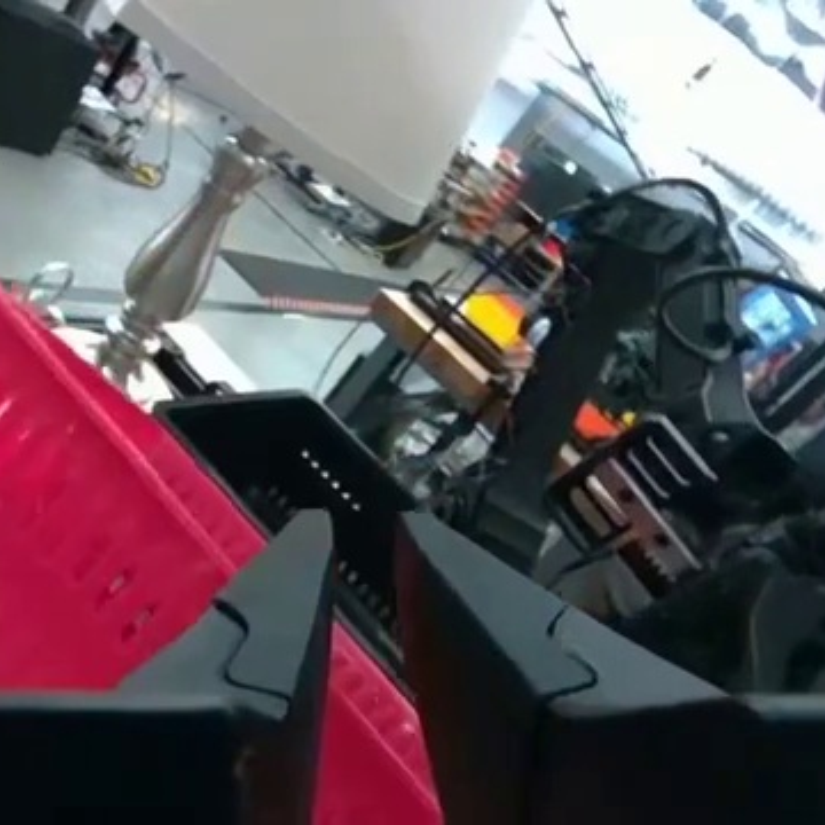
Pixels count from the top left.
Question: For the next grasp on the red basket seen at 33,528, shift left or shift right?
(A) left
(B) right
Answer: A

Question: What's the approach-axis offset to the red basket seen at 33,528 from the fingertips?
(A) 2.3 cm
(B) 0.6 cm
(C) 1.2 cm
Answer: A

